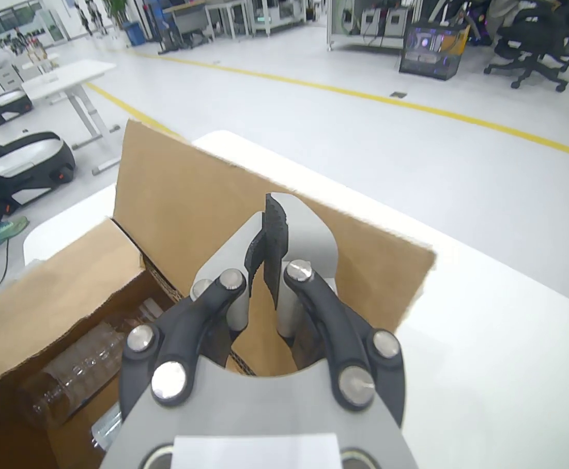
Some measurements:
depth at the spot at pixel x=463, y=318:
12.6 inches.
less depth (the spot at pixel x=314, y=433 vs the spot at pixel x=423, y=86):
The spot at pixel x=314, y=433.
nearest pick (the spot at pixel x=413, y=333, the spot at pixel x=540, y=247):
The spot at pixel x=413, y=333.
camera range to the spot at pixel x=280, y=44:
136.9 inches.
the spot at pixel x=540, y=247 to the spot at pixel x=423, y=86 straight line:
67.1 inches.
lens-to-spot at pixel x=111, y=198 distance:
22.5 inches.
